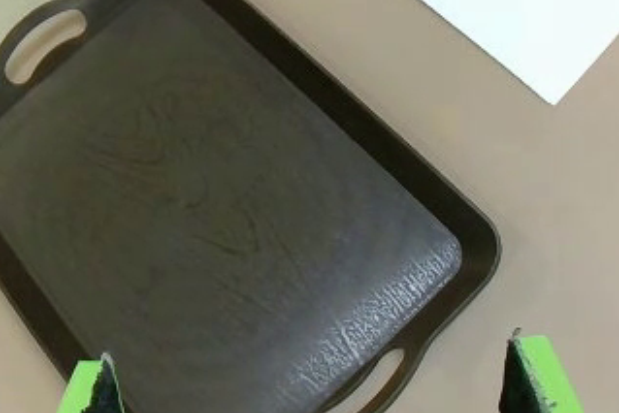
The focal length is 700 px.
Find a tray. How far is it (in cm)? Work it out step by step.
Pixel: (185, 204)
Edge pixels: (58, 369), (332, 77)
Apparent size = sqrt((332 - 58)^2 + (369 - 77)^2) = 400 px
Real size: about 29.2 cm
Distance from the camera = focal length * real size / apparent size = 700 * 29.2 / 400 = 51.1 cm
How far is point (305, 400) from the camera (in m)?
0.458
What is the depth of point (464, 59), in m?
0.534
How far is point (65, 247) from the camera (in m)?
0.521
